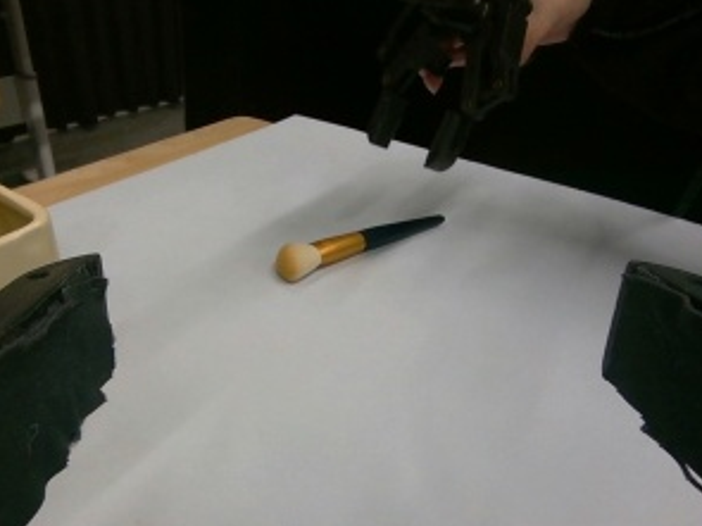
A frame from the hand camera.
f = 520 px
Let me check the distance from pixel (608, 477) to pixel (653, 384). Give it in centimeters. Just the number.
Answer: 21.8
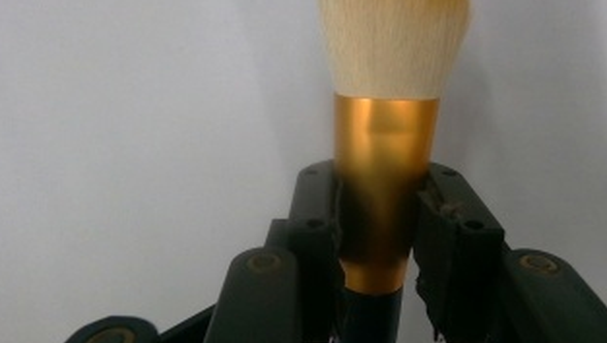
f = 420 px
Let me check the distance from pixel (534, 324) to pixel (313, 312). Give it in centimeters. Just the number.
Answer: 3.7
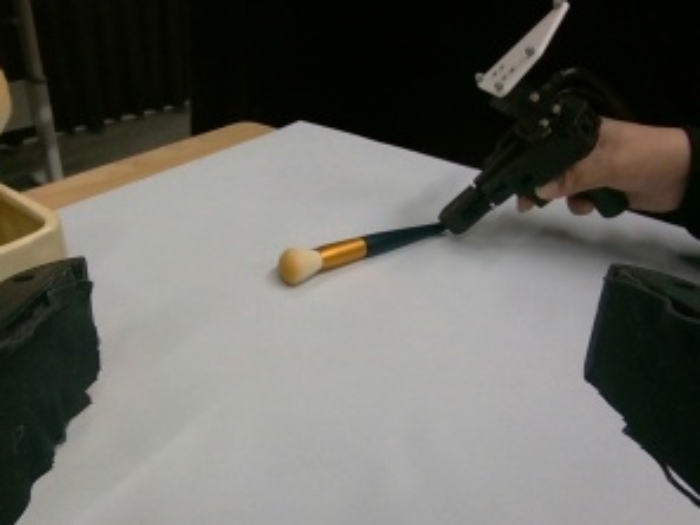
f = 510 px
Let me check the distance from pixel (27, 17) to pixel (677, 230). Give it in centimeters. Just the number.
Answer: 167.1
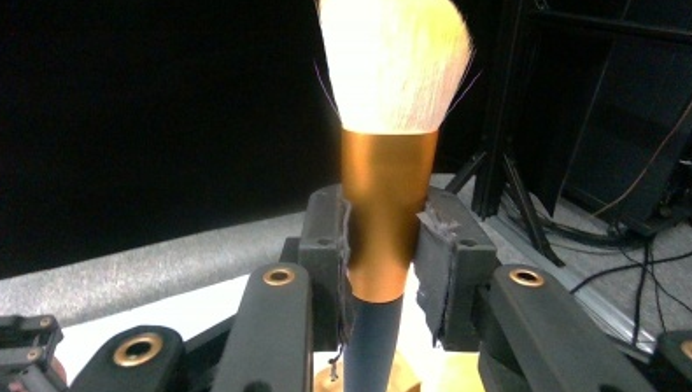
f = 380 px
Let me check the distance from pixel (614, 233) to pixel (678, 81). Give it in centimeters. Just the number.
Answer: 58.5
